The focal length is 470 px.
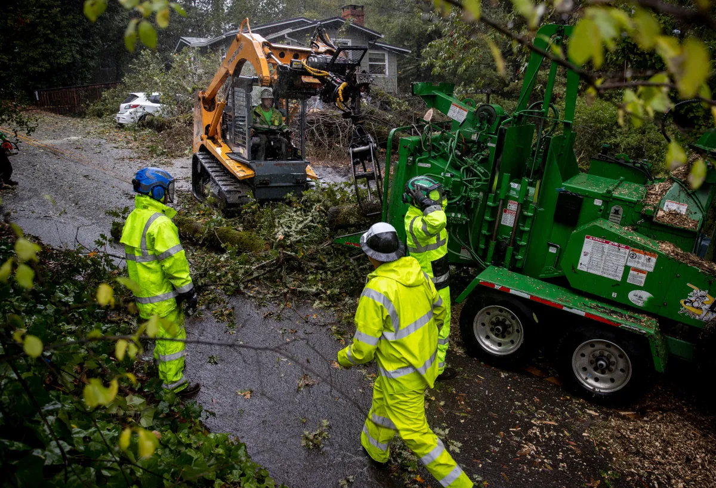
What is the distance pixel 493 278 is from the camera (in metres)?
5.48

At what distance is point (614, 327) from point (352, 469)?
9.82 feet

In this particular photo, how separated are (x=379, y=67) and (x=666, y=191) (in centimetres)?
2371

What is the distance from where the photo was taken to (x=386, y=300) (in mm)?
3309

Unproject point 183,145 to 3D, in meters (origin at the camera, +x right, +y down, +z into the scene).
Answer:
(-6.39, -3.61, 17.25)

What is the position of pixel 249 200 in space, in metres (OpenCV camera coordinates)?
(-2.07, -0.83, 9.01)

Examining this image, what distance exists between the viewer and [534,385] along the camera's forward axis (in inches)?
208

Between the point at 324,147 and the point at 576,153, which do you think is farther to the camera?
the point at 324,147

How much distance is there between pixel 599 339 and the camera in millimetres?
4859

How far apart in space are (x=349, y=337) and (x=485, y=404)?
74.7 inches

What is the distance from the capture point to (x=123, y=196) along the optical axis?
436 inches

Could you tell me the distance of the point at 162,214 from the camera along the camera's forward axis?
4.39m

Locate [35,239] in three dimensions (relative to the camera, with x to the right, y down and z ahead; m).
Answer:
(-5.13, -0.07, 7.50)

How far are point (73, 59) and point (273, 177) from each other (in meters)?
23.7

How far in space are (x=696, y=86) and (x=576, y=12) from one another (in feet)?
25.0

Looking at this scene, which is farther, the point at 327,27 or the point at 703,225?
the point at 327,27

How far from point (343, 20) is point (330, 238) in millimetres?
20393

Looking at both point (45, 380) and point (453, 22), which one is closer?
point (45, 380)

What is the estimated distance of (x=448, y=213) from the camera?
238 inches

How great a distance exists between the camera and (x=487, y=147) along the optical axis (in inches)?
240

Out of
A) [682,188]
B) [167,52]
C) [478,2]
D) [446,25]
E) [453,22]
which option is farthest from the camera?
[167,52]

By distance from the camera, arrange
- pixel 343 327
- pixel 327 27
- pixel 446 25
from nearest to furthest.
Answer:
pixel 343 327, pixel 446 25, pixel 327 27

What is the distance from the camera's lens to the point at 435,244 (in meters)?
5.09
